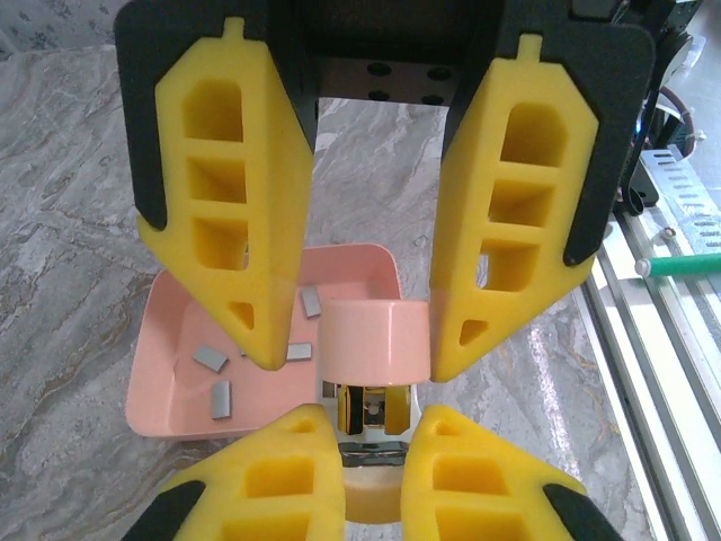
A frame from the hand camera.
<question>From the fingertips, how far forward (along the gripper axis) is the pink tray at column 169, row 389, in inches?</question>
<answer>7.2</answer>
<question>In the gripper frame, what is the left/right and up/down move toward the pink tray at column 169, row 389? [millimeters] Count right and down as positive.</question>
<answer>(-147, 145)</answer>
